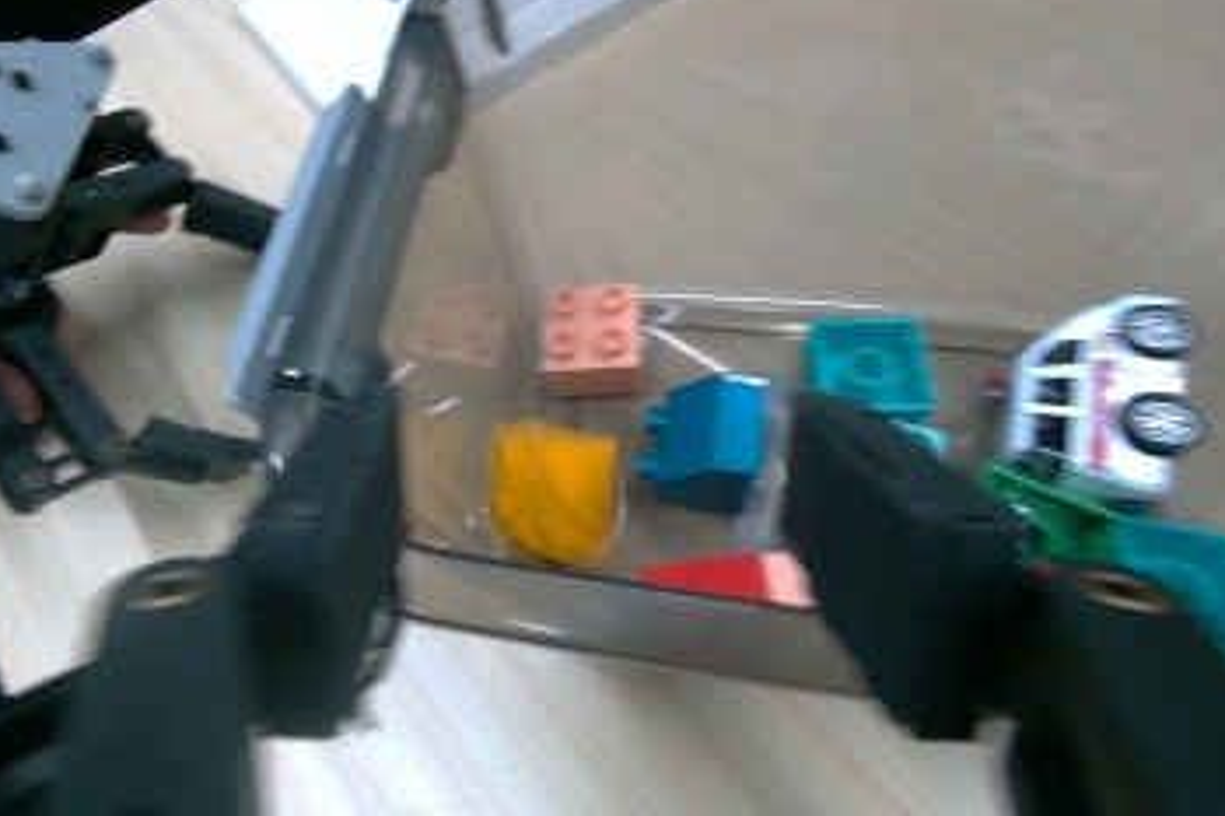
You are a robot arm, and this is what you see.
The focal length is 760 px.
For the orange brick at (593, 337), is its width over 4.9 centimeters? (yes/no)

no

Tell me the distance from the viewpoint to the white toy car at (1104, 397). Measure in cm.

19.9 centimeters

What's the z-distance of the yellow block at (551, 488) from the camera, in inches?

8.6 inches

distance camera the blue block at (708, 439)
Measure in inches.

8.5 inches

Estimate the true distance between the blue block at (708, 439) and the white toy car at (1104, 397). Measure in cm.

10.3 centimeters

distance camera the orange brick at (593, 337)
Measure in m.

0.250 meters

